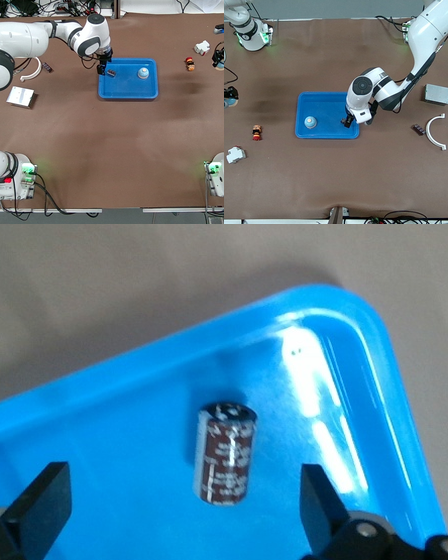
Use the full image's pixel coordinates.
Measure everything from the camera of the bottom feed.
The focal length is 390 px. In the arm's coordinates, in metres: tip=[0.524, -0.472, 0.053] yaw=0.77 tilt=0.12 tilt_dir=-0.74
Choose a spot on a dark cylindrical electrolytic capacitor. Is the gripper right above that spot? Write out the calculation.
Dark cylindrical electrolytic capacitor: at (226, 454)
Going straight down, the gripper lands at: (190, 427)
Error right in the picture ≈ 0.019 m
Error up in the picture ≈ -0.002 m
Picture right, in the arm's axes = (cos(yaw), sin(yaw)) = (cos(0.77), sin(0.77)) = (0.718, 0.696)
Picture up, in the arm's axes = (-sin(yaw), cos(yaw)) = (-0.696, 0.718)
Move = error right × picture right + error up × picture up = 0.019 × (0.718, 0.696) + (-0.002) × (-0.696, 0.718) = (0.015, 0.012) m
Target = tip + move = (0.524, -0.472) + (0.015, 0.012) = (0.539, -0.460) m
Length of the move = √(0.015² + 0.012²) = 0.019 m
Lined up (within 0.02 m)? 0.019 < 0.02, so yes
